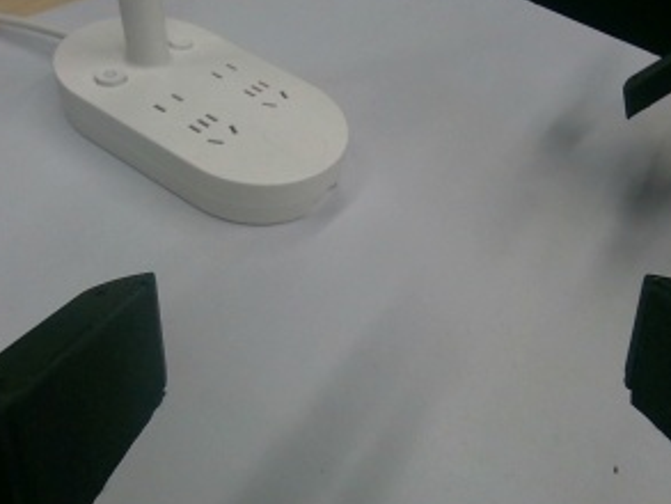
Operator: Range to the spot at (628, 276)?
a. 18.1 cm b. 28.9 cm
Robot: b.
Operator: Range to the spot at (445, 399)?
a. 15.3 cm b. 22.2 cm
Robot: b.
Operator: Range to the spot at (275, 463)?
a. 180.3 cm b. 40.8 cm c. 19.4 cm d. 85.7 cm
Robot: c.
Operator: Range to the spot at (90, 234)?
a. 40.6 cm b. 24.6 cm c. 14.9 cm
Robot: b.
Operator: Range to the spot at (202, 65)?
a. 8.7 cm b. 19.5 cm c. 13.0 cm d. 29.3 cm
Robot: d.
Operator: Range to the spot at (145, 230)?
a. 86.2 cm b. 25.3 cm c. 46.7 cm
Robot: b.
